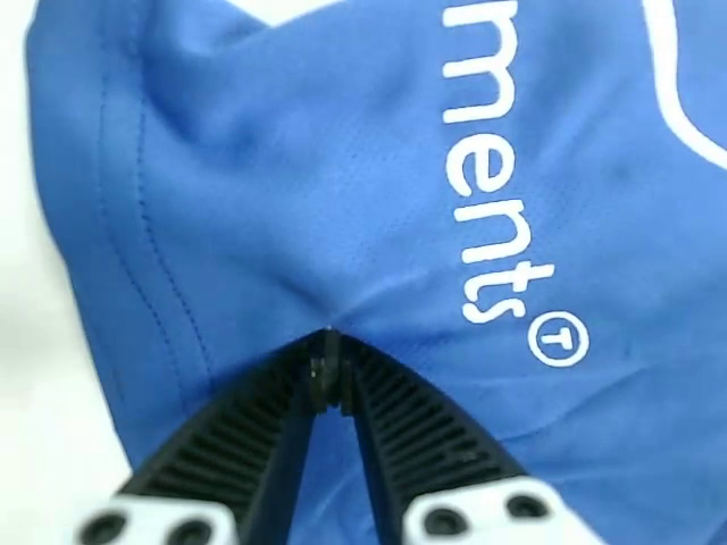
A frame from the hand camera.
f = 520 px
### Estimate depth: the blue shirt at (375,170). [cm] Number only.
11.5

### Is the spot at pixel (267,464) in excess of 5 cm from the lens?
yes

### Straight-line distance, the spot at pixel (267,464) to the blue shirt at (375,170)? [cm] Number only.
6.5

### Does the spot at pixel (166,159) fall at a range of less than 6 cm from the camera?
no

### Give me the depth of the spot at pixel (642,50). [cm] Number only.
11.5

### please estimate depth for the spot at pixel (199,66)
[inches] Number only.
4.0

